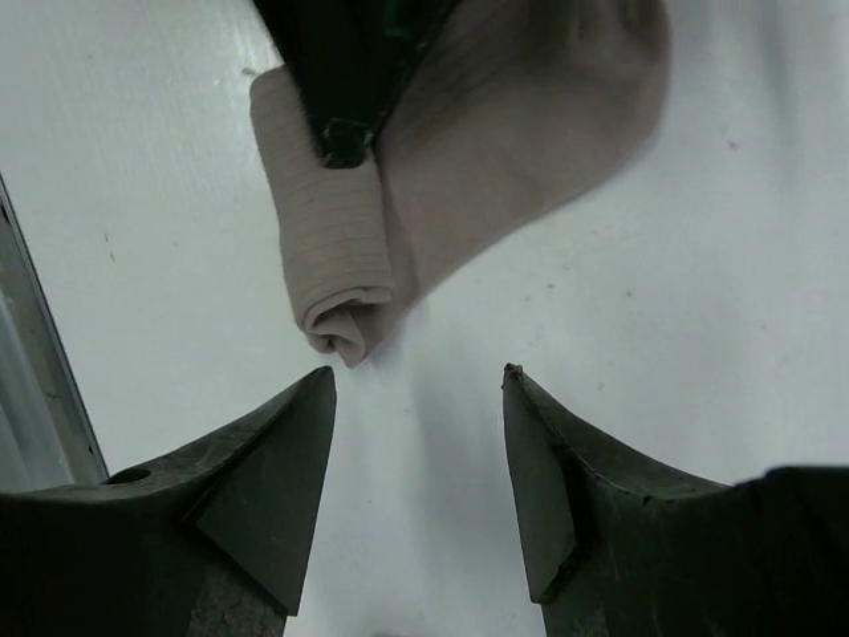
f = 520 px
What's the distance from my viewpoint to the taupe sock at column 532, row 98? [mm] Maybe 195 mm.
lateral delta fingertips to the taupe sock
[mm] I'd say 41 mm right.
